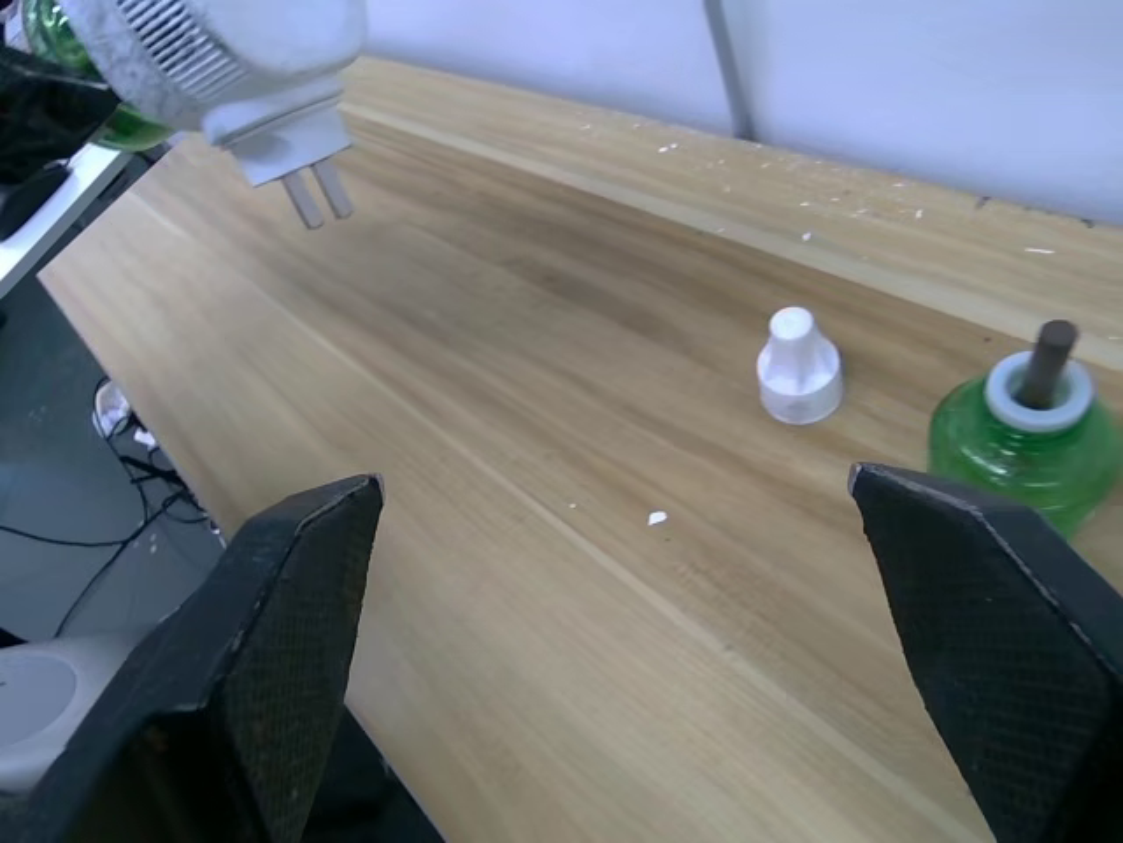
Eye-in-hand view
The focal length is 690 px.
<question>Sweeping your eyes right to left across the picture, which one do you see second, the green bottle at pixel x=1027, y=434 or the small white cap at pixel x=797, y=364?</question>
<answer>The small white cap.</answer>
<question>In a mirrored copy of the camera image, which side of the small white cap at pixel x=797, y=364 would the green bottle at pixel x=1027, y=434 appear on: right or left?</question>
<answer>Left.</answer>
